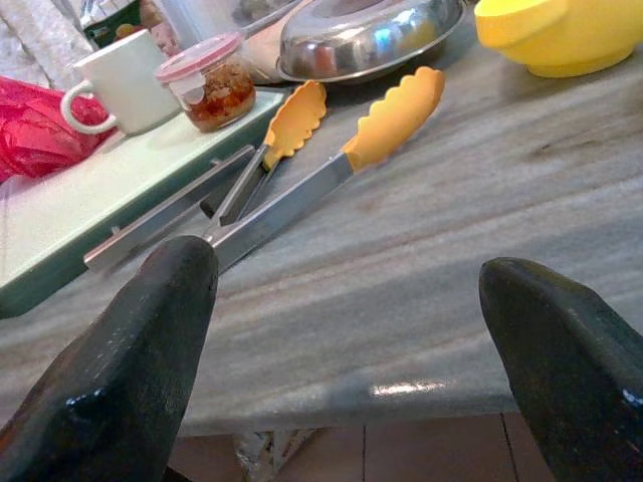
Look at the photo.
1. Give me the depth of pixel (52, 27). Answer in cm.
Roughly 69.1 cm.
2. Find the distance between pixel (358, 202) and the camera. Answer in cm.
Roughly 22.5 cm.
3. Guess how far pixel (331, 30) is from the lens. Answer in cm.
Roughly 32.5 cm.
